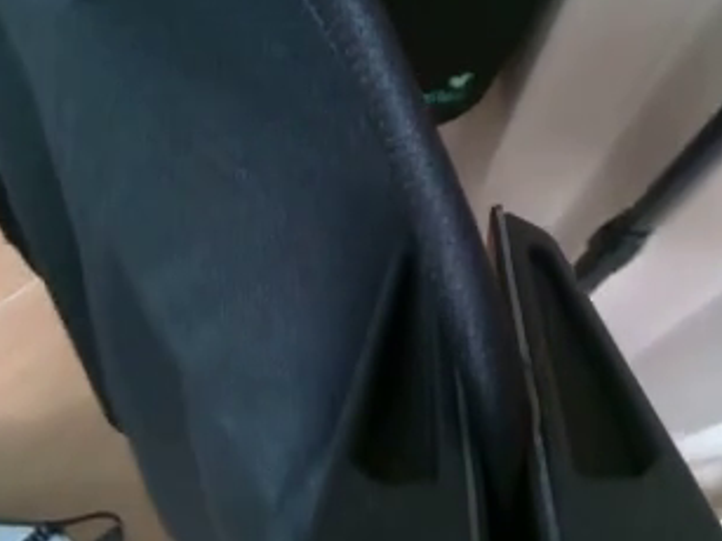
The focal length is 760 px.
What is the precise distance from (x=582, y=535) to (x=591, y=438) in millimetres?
15

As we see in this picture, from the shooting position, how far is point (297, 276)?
0.147 m

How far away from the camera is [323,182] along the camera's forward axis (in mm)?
133

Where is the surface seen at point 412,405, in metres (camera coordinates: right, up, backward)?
(0.007, -0.017, -0.098)

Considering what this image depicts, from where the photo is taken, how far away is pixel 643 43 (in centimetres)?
65.8

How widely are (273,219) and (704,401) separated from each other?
0.891 m

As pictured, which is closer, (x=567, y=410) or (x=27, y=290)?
(x=567, y=410)

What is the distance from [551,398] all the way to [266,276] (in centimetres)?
7.6

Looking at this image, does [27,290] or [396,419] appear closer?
[396,419]

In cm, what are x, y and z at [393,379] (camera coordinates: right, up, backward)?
(0.5, -1.4, -10.0)

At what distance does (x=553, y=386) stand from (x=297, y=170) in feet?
0.208

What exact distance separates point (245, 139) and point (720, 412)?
0.882 metres

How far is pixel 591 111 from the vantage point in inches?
29.83

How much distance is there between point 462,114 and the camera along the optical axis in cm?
78.5

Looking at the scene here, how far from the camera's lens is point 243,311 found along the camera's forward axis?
0.166m

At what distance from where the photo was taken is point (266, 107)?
0.448 ft

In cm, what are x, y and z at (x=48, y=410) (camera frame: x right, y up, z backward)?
(-45.8, -20.6, -115.3)

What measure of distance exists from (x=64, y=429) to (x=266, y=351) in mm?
1089

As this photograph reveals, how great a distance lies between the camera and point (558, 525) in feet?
0.260

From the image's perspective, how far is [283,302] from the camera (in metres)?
0.153
